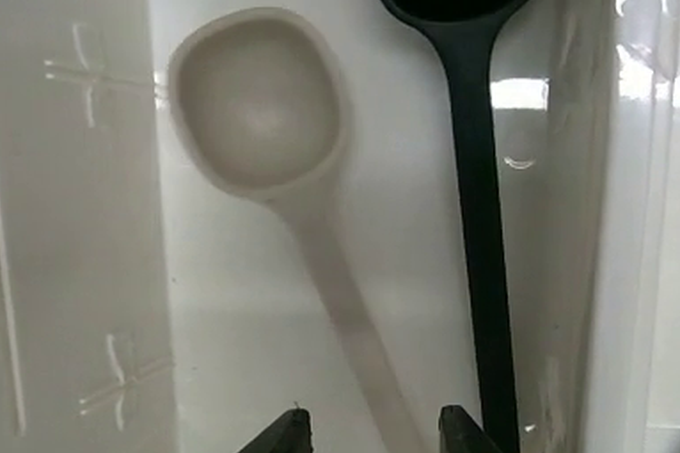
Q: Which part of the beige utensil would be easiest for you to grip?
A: Its narrow handle, gripped across the sides.
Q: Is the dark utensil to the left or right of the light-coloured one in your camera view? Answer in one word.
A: Right
Q: From the tips of the fingers, how far is it to the black spoon at column 485, row 221?
A: It measures 7.2 cm.
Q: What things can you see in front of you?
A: A pale beige spoon and a black utensil lie in a light plastic bin, with my gripper's dark fingertips at the bottom edge.
